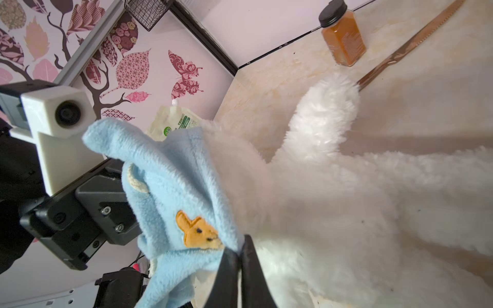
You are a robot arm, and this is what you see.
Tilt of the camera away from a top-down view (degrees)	54
